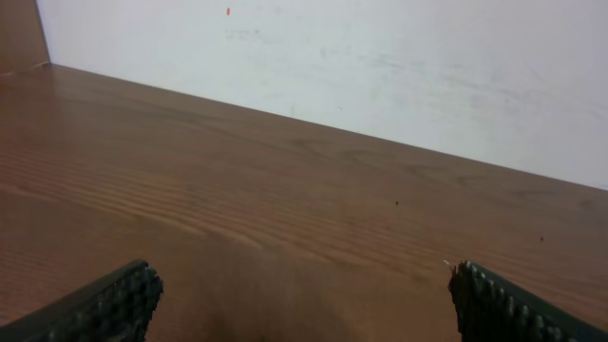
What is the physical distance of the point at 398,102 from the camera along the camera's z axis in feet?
1.896

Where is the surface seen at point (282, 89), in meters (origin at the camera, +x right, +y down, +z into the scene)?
(-0.046, -0.156, 0.589)

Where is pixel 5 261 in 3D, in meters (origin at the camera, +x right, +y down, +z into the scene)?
(-0.246, 0.074, 0.249)

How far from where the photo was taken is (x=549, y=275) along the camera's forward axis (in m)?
0.370

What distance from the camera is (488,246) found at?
15.54 inches

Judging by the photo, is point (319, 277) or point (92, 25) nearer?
point (319, 277)

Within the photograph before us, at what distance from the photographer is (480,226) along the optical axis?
42.8cm

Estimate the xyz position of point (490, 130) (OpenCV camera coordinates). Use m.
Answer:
(0.353, -0.078, 0.587)

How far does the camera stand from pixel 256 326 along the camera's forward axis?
0.247 meters

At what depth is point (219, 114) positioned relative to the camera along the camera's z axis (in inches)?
22.10

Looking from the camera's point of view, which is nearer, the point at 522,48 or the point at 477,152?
the point at 522,48

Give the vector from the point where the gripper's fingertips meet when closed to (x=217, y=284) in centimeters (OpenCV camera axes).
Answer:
(-7.8, 6.6, 17.5)

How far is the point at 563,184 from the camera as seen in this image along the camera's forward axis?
0.603 m

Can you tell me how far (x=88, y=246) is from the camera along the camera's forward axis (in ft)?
0.908

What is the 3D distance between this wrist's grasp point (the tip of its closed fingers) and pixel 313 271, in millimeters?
220

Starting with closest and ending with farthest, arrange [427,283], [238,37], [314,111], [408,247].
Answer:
[427,283], [408,247], [238,37], [314,111]

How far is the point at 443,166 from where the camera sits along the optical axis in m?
0.567

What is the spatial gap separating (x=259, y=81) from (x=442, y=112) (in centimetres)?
35.0

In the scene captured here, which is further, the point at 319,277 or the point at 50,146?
the point at 50,146

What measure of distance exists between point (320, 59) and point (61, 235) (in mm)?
454

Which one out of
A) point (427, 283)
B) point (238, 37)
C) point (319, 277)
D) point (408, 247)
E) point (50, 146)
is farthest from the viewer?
point (238, 37)

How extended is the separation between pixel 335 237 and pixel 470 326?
270mm

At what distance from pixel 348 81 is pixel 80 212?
452 mm

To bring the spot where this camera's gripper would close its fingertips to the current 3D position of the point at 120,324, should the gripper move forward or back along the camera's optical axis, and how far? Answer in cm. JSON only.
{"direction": "back", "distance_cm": 1.7}

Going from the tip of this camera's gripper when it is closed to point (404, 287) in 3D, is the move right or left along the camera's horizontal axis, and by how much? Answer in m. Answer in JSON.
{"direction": "right", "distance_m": 0.100}

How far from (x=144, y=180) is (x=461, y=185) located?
0.478m
